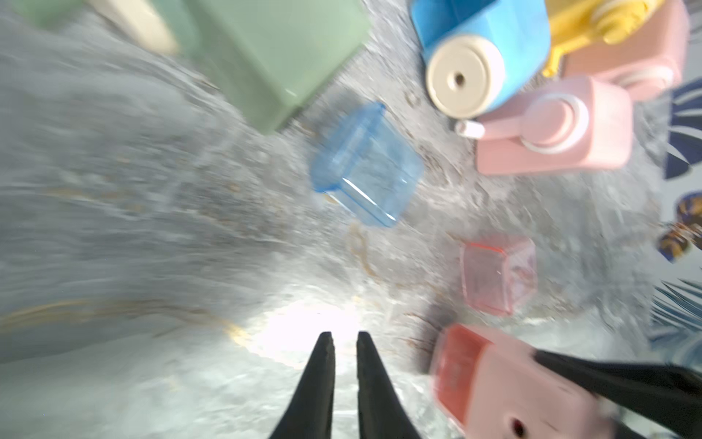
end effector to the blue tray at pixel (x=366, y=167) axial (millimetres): 67
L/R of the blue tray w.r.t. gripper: right
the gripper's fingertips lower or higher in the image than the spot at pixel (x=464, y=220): lower
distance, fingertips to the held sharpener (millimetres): 114
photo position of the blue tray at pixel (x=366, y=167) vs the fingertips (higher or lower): higher
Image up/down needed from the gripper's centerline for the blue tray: up
